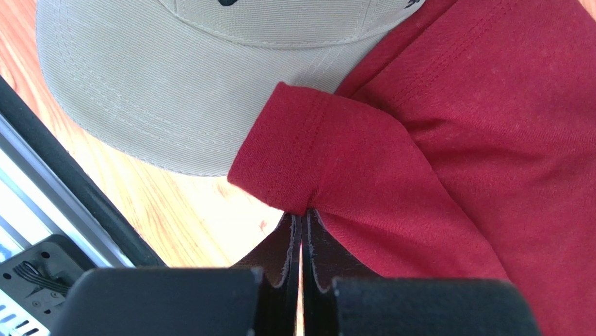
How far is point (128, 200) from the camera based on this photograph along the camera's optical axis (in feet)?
0.76

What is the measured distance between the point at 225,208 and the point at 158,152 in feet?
0.25

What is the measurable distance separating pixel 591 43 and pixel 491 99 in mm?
62

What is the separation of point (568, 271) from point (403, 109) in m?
0.18

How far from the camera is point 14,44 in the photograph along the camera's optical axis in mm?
193

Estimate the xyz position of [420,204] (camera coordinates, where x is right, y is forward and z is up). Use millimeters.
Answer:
(71, 180, -21)

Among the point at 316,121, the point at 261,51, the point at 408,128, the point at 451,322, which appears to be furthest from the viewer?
the point at 408,128

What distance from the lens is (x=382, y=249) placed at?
0.18 meters

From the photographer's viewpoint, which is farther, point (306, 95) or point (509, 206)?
point (509, 206)

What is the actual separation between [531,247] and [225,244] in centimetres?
22.4

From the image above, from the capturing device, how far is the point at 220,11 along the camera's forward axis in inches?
5.61

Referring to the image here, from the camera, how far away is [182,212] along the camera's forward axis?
0.766 feet

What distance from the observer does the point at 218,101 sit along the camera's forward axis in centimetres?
17.0

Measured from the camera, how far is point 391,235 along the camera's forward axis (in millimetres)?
180

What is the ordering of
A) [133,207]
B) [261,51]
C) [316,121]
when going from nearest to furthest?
[316,121]
[261,51]
[133,207]

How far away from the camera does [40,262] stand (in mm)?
240

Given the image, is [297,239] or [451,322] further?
[297,239]

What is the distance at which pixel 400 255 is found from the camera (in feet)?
0.60

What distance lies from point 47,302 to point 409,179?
0.29 m

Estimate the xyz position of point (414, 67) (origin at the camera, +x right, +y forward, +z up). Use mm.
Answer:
(67, 179, 57)

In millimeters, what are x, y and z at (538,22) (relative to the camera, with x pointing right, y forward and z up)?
(133, 171, 81)

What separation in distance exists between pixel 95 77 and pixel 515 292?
0.617 ft

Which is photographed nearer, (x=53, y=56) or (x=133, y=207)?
(x=53, y=56)
